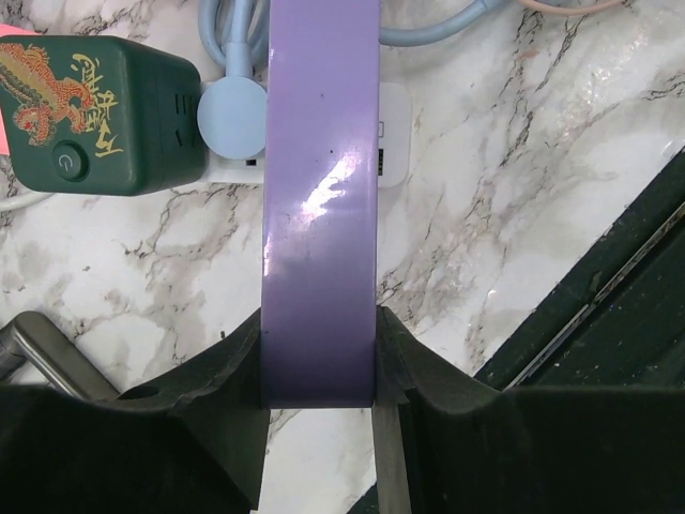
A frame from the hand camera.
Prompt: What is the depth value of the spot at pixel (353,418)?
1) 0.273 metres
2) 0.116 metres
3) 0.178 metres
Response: 1) 0.273 metres

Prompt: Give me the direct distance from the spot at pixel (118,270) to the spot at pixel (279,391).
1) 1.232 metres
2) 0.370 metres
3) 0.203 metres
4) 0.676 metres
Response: 3) 0.203 metres

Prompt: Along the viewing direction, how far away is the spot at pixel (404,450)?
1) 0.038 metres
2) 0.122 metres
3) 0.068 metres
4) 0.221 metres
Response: 3) 0.068 metres

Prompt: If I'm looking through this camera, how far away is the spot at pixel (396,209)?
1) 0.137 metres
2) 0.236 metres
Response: 2) 0.236 metres

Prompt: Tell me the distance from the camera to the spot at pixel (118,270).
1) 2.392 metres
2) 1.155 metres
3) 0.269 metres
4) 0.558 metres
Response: 3) 0.269 metres

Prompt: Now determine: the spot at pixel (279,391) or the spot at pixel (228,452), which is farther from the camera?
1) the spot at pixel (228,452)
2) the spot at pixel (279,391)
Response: 2) the spot at pixel (279,391)

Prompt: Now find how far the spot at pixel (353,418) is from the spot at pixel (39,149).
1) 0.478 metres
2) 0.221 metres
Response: 2) 0.221 metres

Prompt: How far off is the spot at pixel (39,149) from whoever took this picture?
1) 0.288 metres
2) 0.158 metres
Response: 2) 0.158 metres

